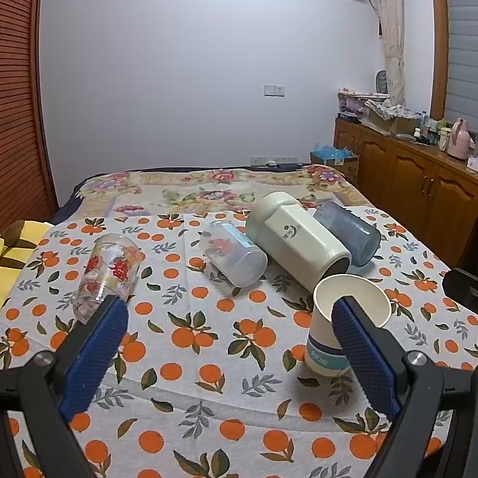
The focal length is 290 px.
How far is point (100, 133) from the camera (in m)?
1.972
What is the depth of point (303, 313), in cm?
31.4
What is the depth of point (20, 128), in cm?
86.4
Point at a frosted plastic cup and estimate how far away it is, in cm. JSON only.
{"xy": [239, 259], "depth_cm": 33.0}
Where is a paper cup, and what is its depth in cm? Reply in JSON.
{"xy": [324, 355], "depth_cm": 21.7}
